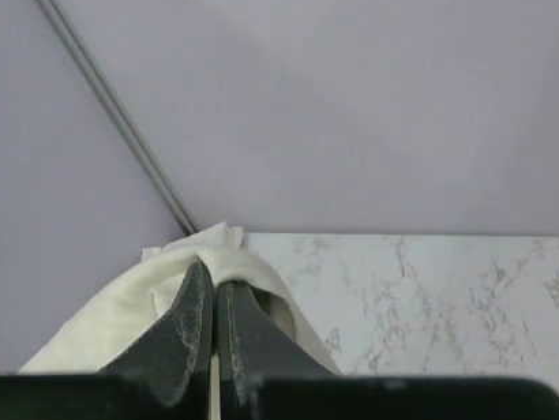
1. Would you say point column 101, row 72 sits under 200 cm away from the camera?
Yes.
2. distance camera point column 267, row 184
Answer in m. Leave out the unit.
1.058
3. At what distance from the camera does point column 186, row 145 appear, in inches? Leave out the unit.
42.5
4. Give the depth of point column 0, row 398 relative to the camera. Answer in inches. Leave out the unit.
1.2
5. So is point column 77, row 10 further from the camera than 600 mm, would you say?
Yes.
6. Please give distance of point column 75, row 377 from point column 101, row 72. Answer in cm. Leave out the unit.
109.5
